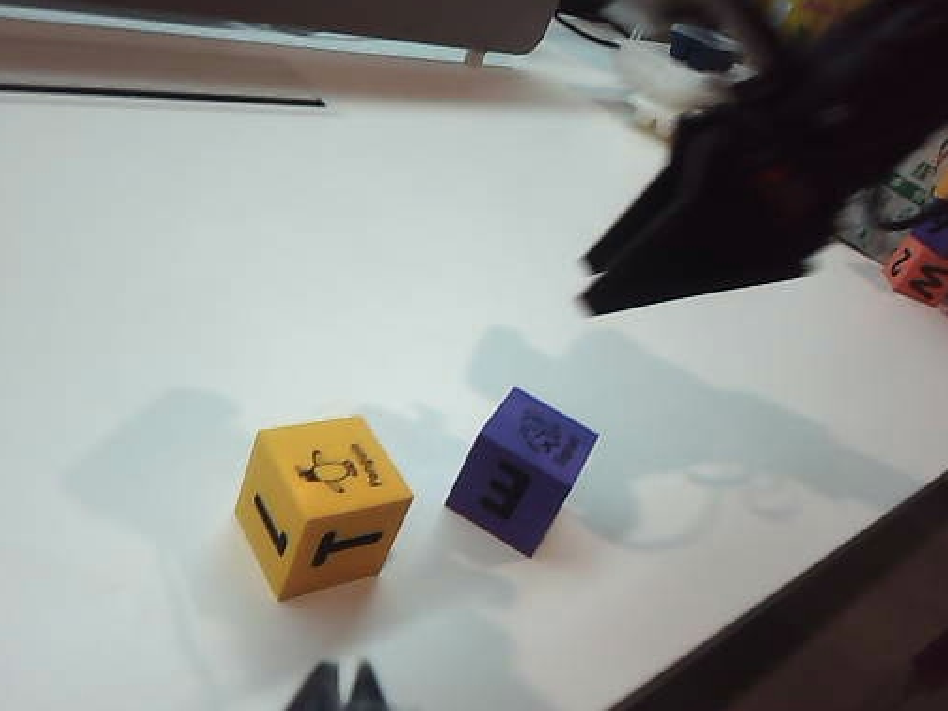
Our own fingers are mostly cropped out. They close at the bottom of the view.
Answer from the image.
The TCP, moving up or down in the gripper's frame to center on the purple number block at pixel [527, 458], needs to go 15.6 cm down.
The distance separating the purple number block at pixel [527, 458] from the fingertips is 31.0 cm.
